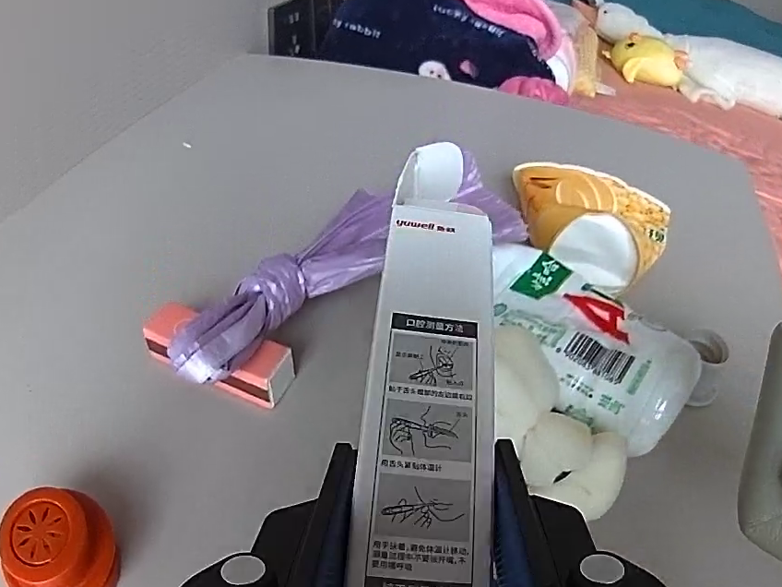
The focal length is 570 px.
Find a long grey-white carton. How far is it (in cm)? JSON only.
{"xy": [429, 487], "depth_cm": 10.0}
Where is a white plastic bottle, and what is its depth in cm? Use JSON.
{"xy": [609, 358], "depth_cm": 20.7}
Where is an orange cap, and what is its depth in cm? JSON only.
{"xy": [57, 561], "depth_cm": 13.3}
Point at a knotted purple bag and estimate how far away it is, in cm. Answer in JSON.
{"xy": [277, 293], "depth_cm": 21.6}
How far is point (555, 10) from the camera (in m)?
1.42
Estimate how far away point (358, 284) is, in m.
0.28
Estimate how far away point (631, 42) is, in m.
1.32
